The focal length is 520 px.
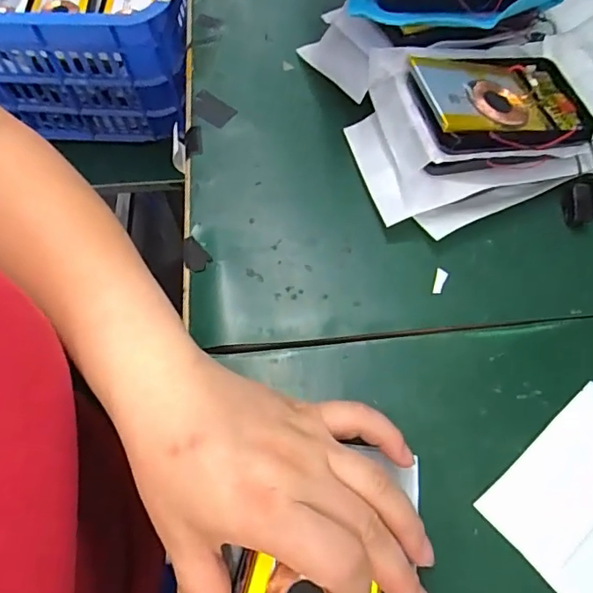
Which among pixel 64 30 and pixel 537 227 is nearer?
pixel 537 227

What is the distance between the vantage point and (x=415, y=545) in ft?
0.775

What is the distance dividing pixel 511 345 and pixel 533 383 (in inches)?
0.95

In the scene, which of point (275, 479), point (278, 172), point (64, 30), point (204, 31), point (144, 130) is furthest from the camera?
point (144, 130)

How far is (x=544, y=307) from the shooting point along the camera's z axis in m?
0.312

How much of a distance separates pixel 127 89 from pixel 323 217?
373 millimetres

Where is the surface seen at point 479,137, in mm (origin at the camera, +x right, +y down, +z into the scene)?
(109, -95, 312)

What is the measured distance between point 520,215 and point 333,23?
200mm

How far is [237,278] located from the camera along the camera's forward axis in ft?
1.080

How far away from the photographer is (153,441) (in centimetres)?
23.0

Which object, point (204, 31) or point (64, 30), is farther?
point (64, 30)

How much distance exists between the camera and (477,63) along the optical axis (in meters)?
0.346

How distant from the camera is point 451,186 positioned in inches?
13.04

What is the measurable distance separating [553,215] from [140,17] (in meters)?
0.431

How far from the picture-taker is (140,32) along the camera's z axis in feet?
1.750

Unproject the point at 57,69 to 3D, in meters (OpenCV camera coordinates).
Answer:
(-0.263, -0.250, 0.577)

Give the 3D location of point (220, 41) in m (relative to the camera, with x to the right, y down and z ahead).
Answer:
(-0.063, -0.210, 0.432)

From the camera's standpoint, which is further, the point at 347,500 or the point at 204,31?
the point at 204,31

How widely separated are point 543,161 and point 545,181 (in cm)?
1.5

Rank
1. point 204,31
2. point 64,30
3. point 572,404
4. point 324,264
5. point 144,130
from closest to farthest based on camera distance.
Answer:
1. point 572,404
2. point 324,264
3. point 204,31
4. point 64,30
5. point 144,130

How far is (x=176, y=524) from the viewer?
0.225 metres

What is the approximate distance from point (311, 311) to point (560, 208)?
18.0 cm

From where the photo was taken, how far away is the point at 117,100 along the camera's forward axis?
612 millimetres
